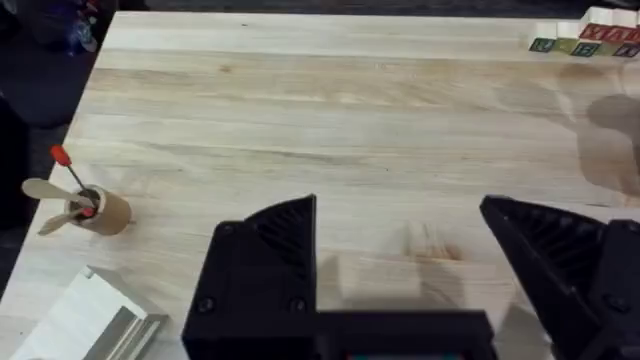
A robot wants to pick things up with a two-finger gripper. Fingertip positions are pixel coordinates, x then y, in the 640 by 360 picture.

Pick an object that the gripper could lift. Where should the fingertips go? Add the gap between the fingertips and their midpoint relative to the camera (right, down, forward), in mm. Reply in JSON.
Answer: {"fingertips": [[63, 181], [69, 241]], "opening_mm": 90, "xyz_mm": [-327, 35, 475]}

